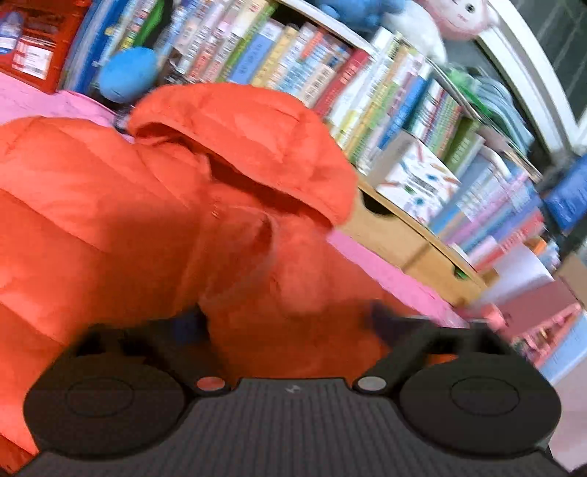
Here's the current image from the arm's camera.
Question: How far are the surface at 515,279 and the surface at 469,109 from each other, in inches? Return JSON.
Answer: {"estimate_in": 14.3}

Question: Compare the surface at 480,95 with the surface at 474,335: which one is closer to the camera? Return JSON.
Answer: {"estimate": "surface at 474,335"}

Question: In the actual world, the surface at 162,375 is how far from the surface at 65,168, in inches? Return JSON.
Answer: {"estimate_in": 5.8}

Question: What depth does the camera see the surface at 162,375 at, in inches? Return JSON.
Answer: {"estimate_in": 2.3}

Question: How far are the surface at 474,335 and the surface at 248,71 from each other, in inches? Return JSON.
Answer: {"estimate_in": 14.4}

Question: Of the two, the surface at 469,109 and the surface at 65,168, which is closest to the camera? Return JSON.
Answer: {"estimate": "surface at 65,168"}

Question: Of the two, the surface at 248,71 and the surface at 515,279, which one is farther back? Return JSON.
Answer: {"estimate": "surface at 515,279"}

